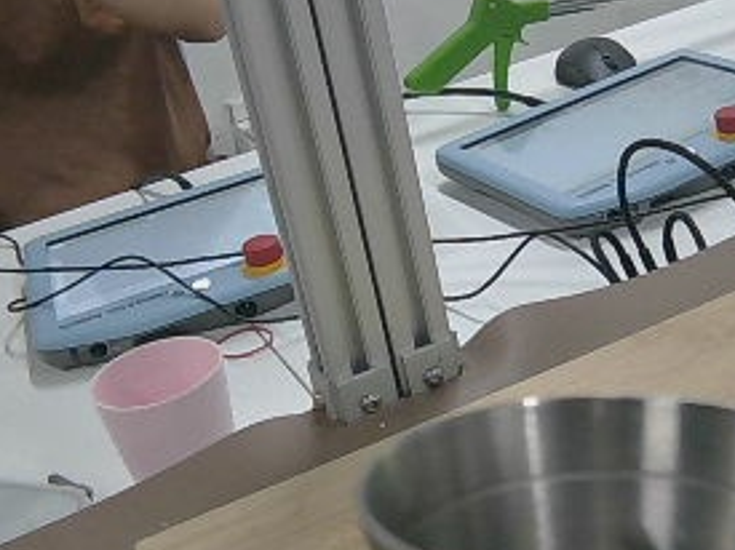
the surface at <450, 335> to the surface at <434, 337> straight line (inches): 0.3
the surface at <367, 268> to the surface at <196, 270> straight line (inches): 16.8
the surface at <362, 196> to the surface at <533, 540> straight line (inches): 15.2
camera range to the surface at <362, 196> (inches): 21.4
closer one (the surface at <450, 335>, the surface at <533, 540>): surface at <533, 540>
